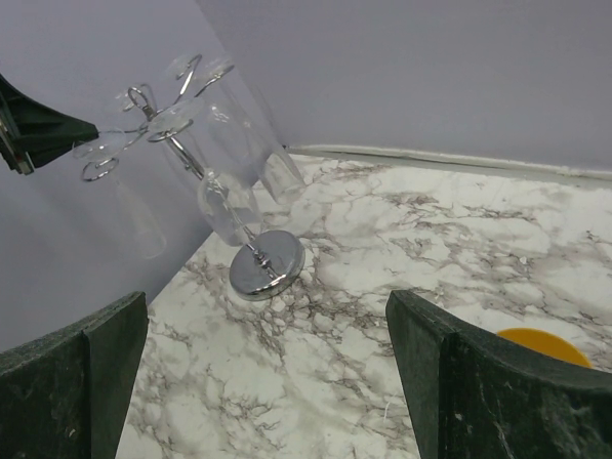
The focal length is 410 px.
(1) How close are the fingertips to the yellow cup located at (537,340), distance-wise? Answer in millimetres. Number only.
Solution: 248
